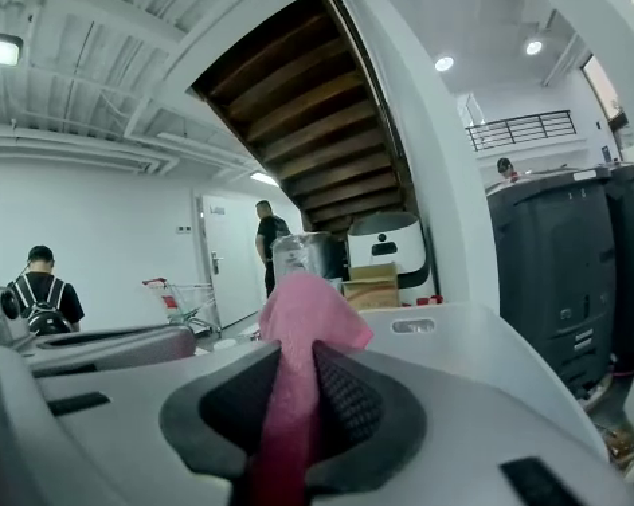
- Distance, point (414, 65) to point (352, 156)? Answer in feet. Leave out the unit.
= 4.7
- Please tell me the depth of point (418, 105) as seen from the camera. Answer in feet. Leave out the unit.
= 2.0
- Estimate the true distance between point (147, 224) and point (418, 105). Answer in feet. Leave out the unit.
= 8.9
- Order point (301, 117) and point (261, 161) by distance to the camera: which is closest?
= point (301, 117)
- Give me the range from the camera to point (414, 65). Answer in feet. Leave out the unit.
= 1.7
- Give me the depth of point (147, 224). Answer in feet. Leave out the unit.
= 6.3
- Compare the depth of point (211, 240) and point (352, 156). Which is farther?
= point (211, 240)
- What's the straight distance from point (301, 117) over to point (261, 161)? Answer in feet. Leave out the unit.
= 2.0
